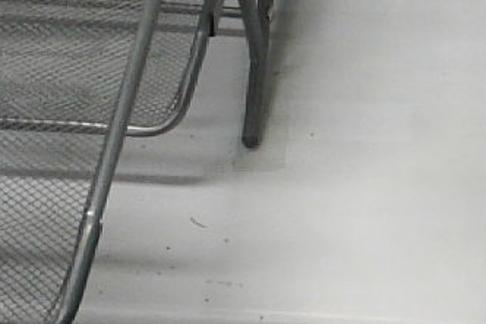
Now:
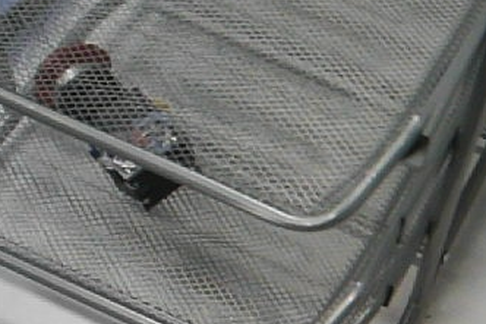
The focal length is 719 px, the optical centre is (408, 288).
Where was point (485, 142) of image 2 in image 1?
out of view
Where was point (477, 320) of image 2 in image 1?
[322, 62]
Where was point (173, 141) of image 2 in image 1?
out of view
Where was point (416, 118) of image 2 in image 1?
out of view
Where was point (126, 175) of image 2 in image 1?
out of view
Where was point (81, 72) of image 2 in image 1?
out of view
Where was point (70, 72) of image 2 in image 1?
out of view
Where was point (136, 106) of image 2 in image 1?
out of view
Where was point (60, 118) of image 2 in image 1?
out of view
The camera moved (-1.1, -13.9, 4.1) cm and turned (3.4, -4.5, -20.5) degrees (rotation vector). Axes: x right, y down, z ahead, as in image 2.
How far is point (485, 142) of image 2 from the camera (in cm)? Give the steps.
Match in image 1: out of view, so can't triangulate
Estimated depth ≈ 46.5 cm
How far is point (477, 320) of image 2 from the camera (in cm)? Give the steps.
Match in image 1: (322, 62)
Lens distortion: small
Corrected for the turn = (322, 62) rotated by (-3.4, 4.5, 20.5) degrees = (454, 102)
Parallax in y = 102 - 320 = -218 px
Pixels from centre = 102 - 288 = -186 px
Depth = (focal length × move down - pixels from centre × move ahead) / parallax = (719 × (-13.9) - (-186) × 4.1) / (-218) = (-9994.1 - (-762.6)) / (-218) = -9231.5 / (-218) = 42.3 cm
